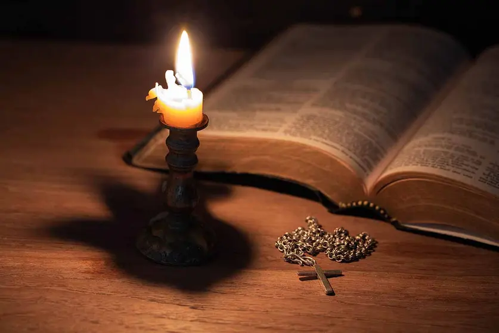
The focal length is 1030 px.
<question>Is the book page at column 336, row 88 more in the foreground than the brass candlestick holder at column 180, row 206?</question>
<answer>no</answer>
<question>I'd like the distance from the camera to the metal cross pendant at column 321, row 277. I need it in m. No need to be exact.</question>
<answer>0.51 metres</answer>
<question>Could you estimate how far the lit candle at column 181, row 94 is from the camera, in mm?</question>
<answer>475 millimetres</answer>
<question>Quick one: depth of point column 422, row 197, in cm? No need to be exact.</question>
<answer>54 centimetres</answer>
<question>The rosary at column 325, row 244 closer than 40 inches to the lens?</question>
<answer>yes</answer>
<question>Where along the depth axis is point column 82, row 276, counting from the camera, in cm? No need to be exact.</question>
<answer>50 centimetres</answer>
